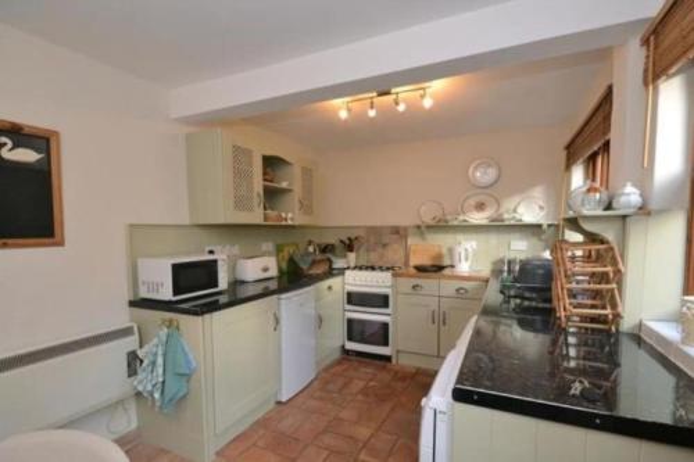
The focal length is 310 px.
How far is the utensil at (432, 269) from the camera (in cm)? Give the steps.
Edges: (412, 266), (451, 267)
Real size ≈ 36.7 cm
Size in the image = √((451 - 412)² + (267 - 266)²) = 39 px
Depth = focal length · real size / size in the image = 310 · 36.7 / 39 = 291.7 cm
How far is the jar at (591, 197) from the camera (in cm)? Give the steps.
Edges: (567, 199), (609, 199)
Real size ≈ 17.4 cm
Size in the image = 609 - 567 = 42 px
Depth = focal length · real size / size in the image = 310 · 17.4 / 42 = 128.4 cm
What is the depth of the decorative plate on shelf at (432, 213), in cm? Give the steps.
Edges: (418, 212), (445, 212)
Real size ≈ 28.2 cm
Size in the image = 445 - 418 = 27 px
Depth = focal length · real size / size in the image = 310 · 28.2 / 27 = 323.8 cm
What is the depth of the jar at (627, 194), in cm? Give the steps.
Edges: (611, 200), (643, 200)
Real size ≈ 12.1 cm
Size in the image = 643 - 611 = 32 px
Depth = focal length · real size / size in the image = 310 · 12.1 / 32 = 117.2 cm
